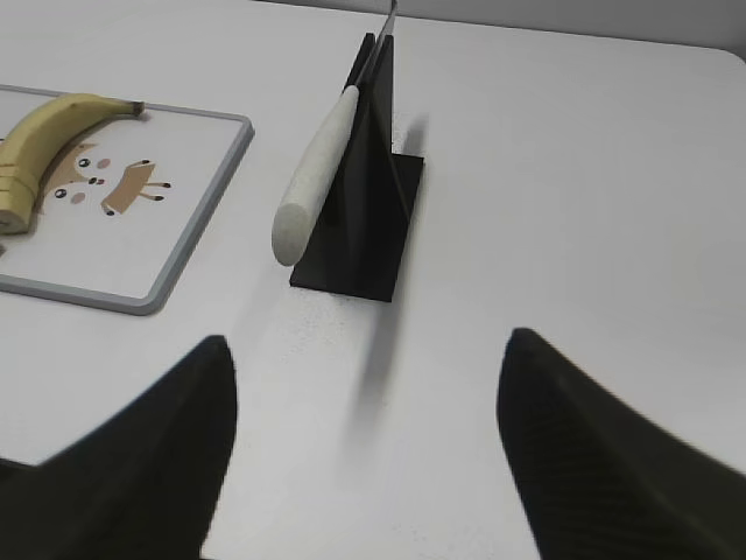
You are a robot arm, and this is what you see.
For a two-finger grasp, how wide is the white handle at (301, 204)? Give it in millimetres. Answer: 19 mm
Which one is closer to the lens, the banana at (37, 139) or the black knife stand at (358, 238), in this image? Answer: the black knife stand
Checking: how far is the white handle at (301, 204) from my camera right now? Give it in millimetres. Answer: 279 mm
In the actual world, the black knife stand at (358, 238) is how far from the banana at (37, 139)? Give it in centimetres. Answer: 29.3 cm
